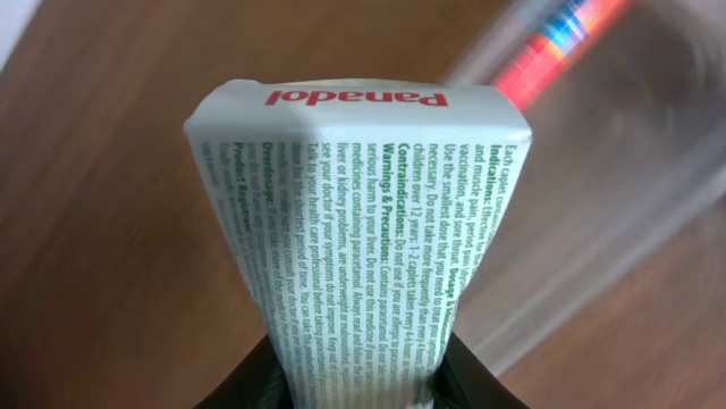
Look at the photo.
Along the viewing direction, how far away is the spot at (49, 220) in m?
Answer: 0.396 m
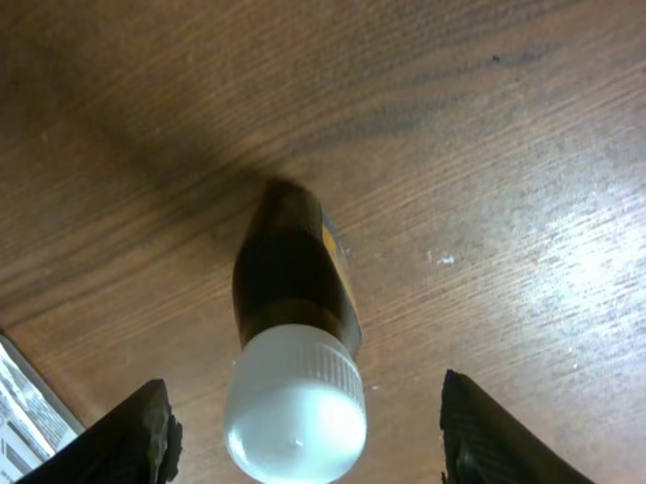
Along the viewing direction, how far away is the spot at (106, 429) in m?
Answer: 0.067 m
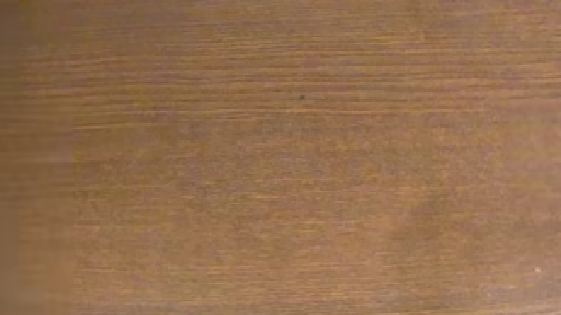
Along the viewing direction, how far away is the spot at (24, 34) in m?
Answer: 0.431 m
